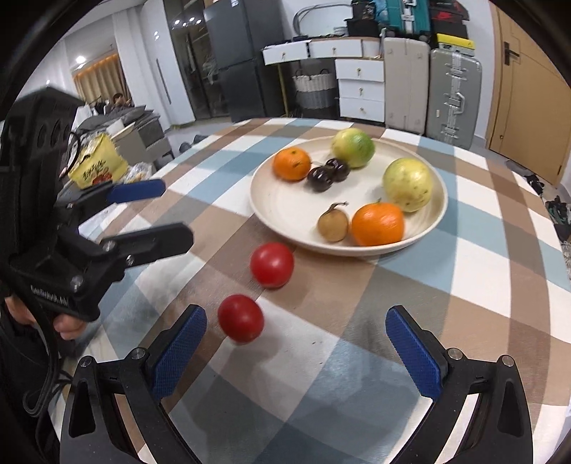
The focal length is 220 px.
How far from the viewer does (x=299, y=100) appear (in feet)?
4.900

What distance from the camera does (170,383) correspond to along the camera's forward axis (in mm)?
63

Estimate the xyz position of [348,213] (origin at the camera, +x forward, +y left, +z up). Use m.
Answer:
(0.197, -0.048, 0.031)

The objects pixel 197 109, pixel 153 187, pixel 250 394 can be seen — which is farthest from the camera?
pixel 197 109

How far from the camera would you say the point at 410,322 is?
0.289 ft

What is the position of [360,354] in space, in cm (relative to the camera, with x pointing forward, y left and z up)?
(12.0, -3.9, -6.6)

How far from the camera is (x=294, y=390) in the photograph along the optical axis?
111 mm

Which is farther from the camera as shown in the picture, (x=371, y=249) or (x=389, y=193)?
(x=389, y=193)

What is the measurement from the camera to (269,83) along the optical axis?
151.2 centimetres

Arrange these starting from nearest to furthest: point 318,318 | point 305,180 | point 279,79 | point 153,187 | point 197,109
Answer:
point 318,318 → point 153,187 → point 305,180 → point 279,79 → point 197,109

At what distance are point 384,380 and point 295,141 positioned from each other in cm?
34.4

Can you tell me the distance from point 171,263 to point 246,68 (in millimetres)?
2001

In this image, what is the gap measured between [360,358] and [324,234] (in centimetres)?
9.5

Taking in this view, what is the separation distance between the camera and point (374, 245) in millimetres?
145

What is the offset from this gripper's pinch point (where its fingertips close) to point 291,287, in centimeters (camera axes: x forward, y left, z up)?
(3.0, 0.5, 0.7)

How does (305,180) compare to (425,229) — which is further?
(305,180)

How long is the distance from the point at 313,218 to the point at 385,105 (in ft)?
4.840

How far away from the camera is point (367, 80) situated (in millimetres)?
1088

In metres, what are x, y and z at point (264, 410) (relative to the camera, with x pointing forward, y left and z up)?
(0.104, 0.019, -0.097)

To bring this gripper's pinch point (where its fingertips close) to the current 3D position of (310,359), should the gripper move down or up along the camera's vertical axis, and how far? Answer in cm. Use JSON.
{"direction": "down", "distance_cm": 3.3}

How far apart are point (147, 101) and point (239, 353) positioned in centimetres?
367.7

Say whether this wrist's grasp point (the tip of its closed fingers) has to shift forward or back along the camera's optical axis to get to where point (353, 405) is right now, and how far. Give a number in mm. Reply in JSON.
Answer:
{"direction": "back", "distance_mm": 30}

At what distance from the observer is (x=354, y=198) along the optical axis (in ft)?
0.692

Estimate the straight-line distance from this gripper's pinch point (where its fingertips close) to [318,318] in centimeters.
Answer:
2.1

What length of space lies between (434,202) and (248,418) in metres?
0.229

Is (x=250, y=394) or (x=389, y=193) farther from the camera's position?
(x=389, y=193)

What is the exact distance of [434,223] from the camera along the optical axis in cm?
14.2
